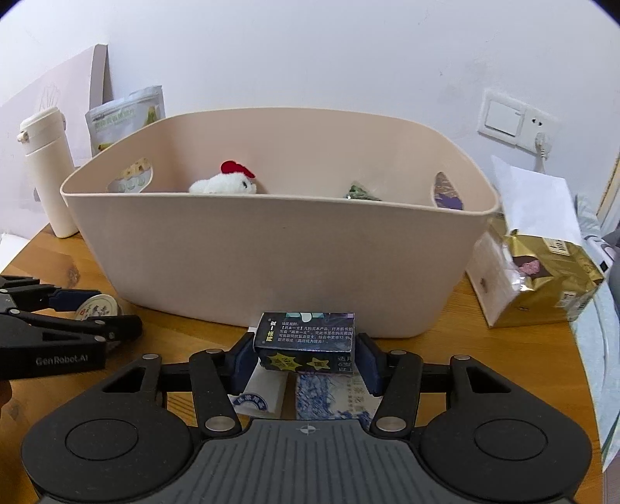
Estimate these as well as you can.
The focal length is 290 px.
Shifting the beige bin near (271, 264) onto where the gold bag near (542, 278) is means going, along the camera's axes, 19.9 centimetres to the right, 0.9 centimetres down and 2.5 centimetres forward.
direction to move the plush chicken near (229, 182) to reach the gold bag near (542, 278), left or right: right
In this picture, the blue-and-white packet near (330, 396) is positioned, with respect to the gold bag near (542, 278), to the left.
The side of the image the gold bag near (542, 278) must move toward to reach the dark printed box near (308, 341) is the left.
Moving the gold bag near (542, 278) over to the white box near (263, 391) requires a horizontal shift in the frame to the left.
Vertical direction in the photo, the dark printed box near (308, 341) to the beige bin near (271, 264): up.
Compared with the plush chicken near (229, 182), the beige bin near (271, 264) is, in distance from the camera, closer.
